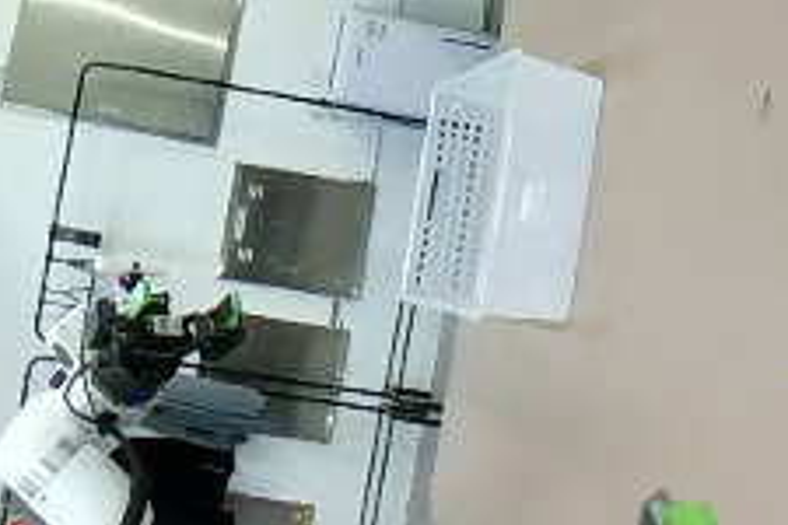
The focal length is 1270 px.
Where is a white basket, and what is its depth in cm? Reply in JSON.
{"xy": [499, 211], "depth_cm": 93.4}
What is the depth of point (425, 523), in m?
4.12
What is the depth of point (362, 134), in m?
4.36
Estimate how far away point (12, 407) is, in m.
4.12
